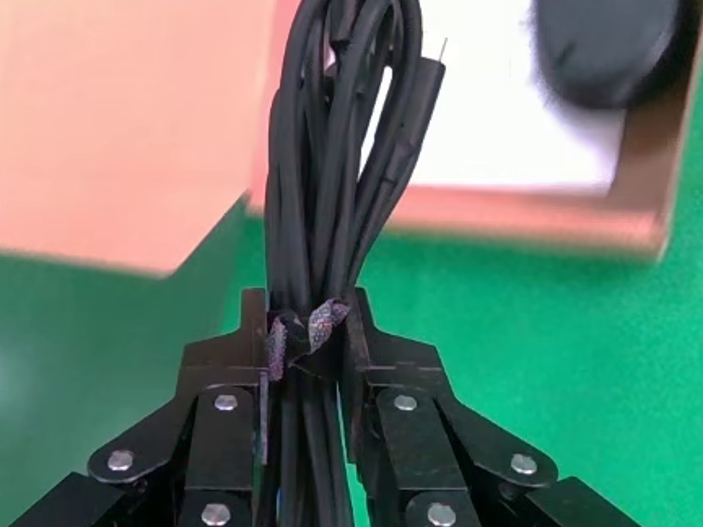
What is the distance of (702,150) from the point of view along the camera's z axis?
11.53 inches

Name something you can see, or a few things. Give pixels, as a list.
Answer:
- data cable (339, 145)

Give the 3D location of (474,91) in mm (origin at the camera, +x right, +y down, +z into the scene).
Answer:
(53, -75, 325)

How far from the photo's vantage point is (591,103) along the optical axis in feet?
0.956

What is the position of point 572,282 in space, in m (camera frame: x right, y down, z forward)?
(0.090, 0.008, 0.306)

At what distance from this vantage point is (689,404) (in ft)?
0.934

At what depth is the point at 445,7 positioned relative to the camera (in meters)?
0.335

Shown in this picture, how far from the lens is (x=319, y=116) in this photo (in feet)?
0.509

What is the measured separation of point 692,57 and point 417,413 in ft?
0.731

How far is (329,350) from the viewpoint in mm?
155

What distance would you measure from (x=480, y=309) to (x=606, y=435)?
0.233 feet

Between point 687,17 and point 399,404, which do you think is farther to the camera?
point 687,17

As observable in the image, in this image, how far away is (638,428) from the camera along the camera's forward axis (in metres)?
0.291

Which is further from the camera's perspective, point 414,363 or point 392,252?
point 392,252

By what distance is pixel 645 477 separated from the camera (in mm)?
288

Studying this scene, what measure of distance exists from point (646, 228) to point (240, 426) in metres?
0.222

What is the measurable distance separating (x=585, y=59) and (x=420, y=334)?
0.131m
